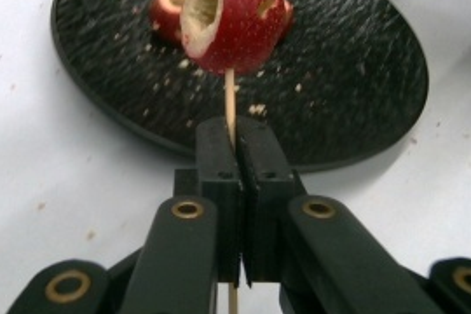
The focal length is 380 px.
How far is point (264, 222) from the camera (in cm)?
7.1
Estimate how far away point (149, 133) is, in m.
0.154
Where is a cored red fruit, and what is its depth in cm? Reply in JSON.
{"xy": [234, 2], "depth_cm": 8.5}
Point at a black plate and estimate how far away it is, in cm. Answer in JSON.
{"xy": [337, 91], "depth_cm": 20.1}
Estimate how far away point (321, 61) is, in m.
0.217
